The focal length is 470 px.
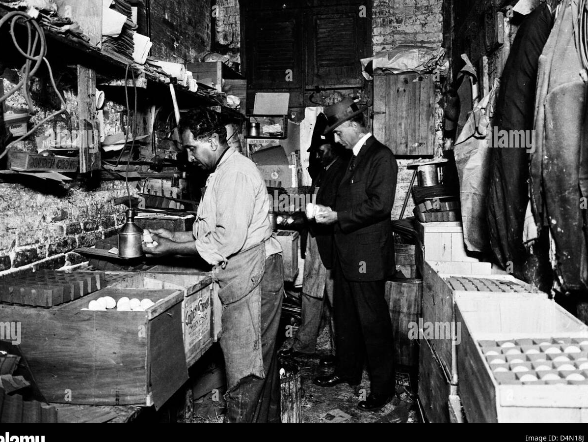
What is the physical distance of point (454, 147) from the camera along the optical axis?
3.62 meters

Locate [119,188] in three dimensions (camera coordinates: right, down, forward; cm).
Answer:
(-134, -25, 358)

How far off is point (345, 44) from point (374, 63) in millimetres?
573

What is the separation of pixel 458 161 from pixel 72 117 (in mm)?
2701

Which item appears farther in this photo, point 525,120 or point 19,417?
point 525,120

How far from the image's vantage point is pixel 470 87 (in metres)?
4.37

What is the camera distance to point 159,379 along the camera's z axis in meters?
2.00

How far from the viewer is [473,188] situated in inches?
133

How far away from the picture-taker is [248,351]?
8.97 feet

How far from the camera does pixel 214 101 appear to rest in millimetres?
4629

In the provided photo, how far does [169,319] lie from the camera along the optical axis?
6.90 ft

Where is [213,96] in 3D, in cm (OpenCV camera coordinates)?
(-79, -122, 461)

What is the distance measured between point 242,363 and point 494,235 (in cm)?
175

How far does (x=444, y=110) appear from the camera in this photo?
5.33 m

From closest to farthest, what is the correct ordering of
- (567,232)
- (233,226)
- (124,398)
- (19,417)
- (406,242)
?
(19,417) < (124,398) < (567,232) < (233,226) < (406,242)

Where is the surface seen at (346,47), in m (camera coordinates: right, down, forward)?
(0.66, -2.19, 5.96)

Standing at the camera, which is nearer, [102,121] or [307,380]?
[102,121]

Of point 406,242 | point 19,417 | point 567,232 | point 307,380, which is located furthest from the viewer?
point 406,242

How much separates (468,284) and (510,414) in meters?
1.07

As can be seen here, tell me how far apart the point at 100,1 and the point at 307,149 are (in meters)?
3.38

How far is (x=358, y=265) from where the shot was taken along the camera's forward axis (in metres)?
3.60

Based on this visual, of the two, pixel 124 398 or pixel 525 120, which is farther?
pixel 525 120

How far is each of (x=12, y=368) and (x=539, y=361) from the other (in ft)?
6.21
